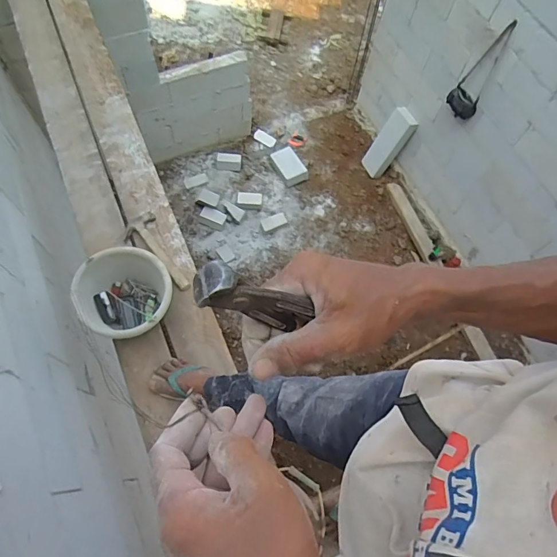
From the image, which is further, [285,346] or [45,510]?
[45,510]

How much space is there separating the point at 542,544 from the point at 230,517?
170 millimetres

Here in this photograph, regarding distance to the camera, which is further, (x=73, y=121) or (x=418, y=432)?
(x=73, y=121)

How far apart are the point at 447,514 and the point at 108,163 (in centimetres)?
163.2

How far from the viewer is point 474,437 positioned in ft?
1.082

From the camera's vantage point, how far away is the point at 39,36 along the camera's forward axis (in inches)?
75.07

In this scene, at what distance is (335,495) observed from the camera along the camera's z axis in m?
1.220

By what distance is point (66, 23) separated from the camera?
1949mm

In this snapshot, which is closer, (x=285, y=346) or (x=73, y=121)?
(x=285, y=346)

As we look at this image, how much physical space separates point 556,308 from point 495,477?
0.458ft

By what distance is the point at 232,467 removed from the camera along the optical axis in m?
0.259

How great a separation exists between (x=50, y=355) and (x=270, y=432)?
1222 millimetres

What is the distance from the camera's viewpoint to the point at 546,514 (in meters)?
0.245

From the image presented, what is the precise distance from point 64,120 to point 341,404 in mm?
1542

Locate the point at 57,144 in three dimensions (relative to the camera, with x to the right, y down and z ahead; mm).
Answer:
(-818, -496, 1606)

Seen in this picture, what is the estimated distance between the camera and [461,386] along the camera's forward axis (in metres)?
0.426

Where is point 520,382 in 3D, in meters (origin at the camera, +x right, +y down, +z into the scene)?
(0.188, 0.081, 0.339)

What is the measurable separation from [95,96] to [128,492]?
1517 millimetres

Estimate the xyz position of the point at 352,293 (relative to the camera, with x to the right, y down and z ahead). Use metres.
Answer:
(0.051, 0.010, 0.300)

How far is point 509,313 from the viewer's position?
0.337 meters

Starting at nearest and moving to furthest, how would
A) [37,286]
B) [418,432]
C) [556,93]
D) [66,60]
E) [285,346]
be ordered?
[285,346], [418,432], [37,286], [66,60], [556,93]

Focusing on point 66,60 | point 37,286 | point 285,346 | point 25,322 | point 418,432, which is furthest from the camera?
point 66,60

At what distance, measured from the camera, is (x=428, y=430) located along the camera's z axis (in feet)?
1.206
